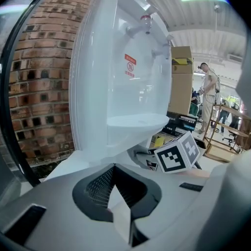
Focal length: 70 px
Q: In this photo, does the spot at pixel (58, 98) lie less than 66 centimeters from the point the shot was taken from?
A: Yep.
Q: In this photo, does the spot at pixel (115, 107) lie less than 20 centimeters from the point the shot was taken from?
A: Yep.
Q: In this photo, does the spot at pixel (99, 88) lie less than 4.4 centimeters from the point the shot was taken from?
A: Nope.
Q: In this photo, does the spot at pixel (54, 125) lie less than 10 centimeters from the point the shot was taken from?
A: Nope.
